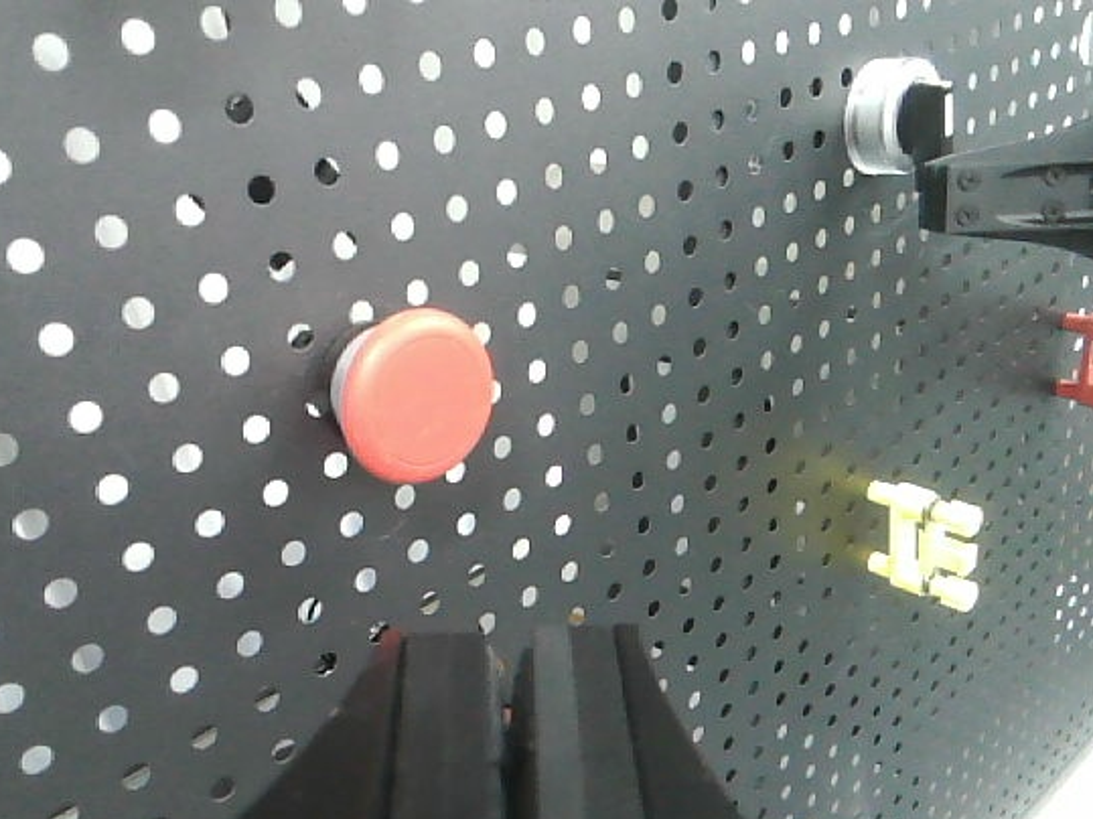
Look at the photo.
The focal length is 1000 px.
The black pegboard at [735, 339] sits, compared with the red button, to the right in the photo.
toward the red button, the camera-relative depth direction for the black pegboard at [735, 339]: closer
